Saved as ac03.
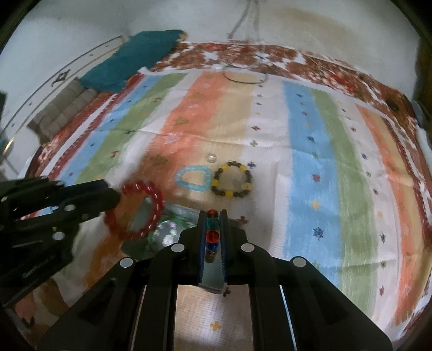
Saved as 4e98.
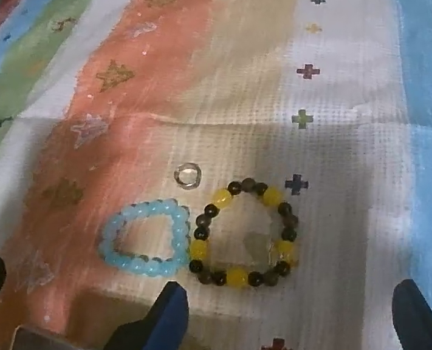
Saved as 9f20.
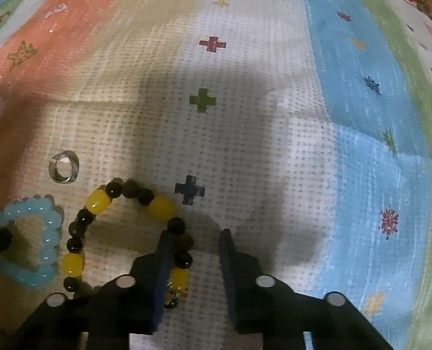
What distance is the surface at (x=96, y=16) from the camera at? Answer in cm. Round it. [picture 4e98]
approximately 44 cm
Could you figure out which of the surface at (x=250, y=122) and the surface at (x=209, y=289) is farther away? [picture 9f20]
the surface at (x=250, y=122)
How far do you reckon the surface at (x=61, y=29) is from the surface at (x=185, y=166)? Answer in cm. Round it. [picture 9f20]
approximately 20 cm
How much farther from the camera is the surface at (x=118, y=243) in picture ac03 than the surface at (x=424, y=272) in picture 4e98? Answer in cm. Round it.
3 cm
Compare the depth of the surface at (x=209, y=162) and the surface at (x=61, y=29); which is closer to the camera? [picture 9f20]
the surface at (x=209, y=162)
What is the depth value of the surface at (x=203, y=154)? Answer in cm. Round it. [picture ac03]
approximately 35 cm
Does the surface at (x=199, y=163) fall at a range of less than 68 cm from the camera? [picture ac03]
yes
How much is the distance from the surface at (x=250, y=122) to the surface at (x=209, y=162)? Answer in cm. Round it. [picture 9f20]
approximately 4 cm
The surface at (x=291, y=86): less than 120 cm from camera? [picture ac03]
yes
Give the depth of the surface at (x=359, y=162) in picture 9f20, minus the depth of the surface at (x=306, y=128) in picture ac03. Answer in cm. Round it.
-24 cm
